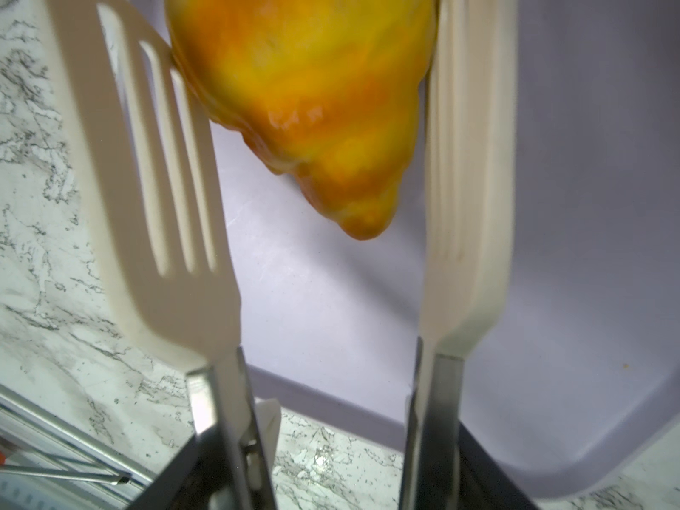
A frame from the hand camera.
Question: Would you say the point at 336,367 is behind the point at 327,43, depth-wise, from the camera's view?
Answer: Yes

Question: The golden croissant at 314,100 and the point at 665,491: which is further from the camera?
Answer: Looks like the point at 665,491.

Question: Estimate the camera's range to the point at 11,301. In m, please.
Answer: Roughly 0.169 m from the viewpoint.

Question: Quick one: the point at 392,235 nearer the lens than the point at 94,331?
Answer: Yes

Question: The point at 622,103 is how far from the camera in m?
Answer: It's 0.100 m away.

